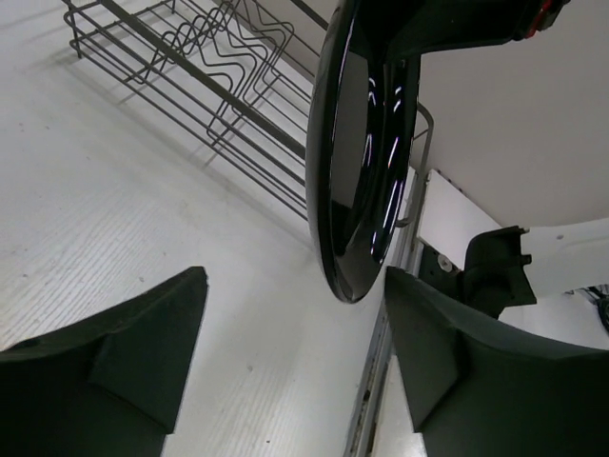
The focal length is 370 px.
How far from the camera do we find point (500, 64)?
542 millimetres

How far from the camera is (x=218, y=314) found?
0.344m

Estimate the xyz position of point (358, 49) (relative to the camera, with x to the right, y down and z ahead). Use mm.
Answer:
(23, -85, 169)

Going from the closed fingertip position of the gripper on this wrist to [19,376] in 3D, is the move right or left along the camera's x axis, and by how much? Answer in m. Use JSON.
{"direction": "left", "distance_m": 0.037}

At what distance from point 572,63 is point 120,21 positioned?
59.4cm

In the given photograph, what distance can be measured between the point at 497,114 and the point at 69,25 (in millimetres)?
586

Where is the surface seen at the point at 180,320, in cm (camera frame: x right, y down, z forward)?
(-4.1, 2.8, 12.1)

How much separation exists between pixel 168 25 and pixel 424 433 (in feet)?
1.839

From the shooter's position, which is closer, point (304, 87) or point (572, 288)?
point (572, 288)

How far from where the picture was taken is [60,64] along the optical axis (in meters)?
0.378

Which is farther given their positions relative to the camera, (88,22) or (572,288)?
(88,22)

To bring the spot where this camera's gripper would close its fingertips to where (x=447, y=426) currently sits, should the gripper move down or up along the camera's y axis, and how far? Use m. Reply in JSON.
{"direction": "down", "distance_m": 0.027}

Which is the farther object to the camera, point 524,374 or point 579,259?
point 579,259

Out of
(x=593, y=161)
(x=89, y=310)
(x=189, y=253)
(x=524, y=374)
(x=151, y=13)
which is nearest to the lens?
(x=524, y=374)

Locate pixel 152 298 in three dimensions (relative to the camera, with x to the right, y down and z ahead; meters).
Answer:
(-0.045, 0.019, 0.107)

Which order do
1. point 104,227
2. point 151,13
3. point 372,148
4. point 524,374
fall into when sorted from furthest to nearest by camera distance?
point 151,13, point 104,227, point 372,148, point 524,374

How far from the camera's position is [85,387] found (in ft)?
0.230

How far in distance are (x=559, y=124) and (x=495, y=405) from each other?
645 millimetres

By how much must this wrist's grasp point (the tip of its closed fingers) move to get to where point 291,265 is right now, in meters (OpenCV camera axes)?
(-0.012, 0.019, 0.267)

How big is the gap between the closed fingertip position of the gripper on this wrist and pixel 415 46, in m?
0.132

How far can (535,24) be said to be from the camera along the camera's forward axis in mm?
195

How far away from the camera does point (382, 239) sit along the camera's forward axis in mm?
203

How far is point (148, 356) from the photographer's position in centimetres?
9.8

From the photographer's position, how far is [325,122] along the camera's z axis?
0.366 ft

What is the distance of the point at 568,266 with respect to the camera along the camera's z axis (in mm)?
363

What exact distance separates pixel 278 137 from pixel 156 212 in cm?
13.9

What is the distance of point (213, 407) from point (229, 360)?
0.041 meters
